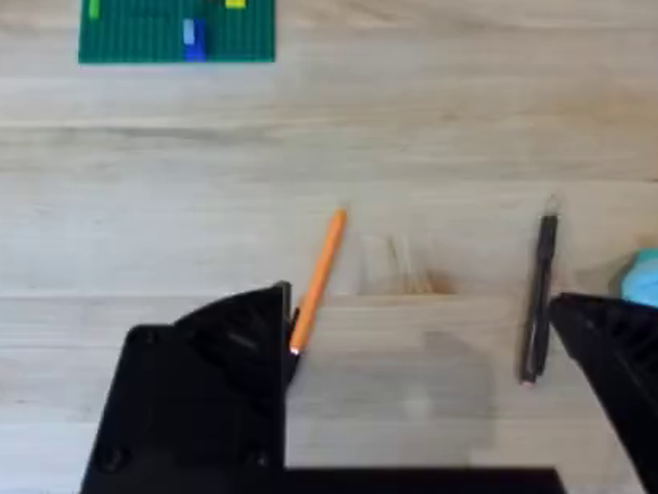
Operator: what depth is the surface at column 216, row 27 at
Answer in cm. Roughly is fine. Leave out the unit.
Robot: 50
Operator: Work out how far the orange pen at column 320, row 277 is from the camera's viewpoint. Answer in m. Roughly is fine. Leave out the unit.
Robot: 0.44
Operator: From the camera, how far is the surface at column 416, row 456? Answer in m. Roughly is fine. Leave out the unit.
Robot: 0.41
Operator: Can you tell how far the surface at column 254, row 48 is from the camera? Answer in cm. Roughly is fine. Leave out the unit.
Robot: 50
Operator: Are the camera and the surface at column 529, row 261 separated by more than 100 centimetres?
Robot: No
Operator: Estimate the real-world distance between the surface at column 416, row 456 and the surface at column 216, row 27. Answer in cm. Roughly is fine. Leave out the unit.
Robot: 38
